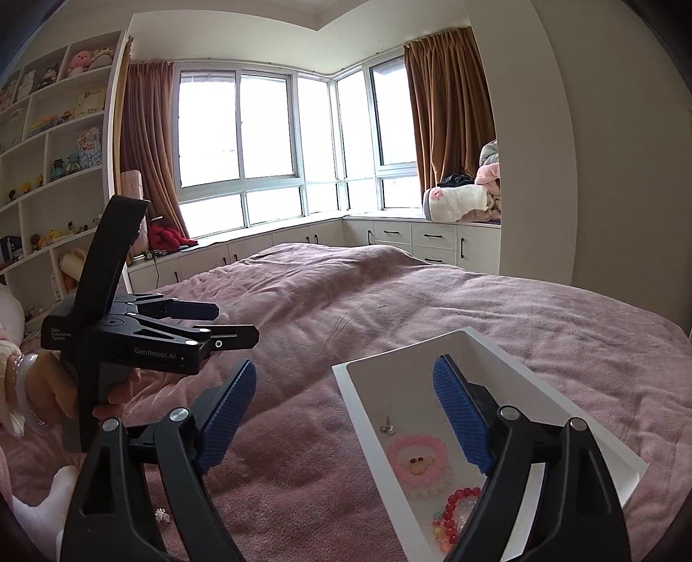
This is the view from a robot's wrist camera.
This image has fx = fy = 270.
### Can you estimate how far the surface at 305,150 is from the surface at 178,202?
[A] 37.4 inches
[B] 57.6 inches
B

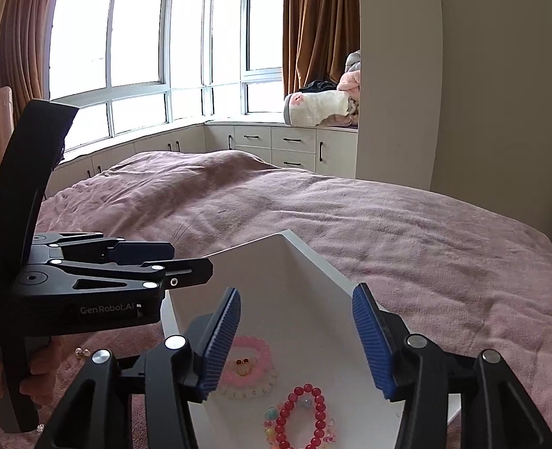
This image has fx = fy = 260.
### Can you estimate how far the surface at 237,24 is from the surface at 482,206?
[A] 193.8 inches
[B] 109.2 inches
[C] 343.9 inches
B

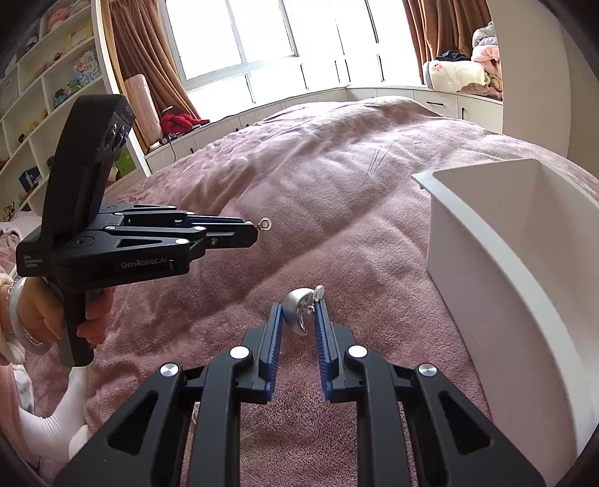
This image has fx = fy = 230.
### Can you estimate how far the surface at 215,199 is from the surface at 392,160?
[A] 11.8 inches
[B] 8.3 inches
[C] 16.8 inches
A

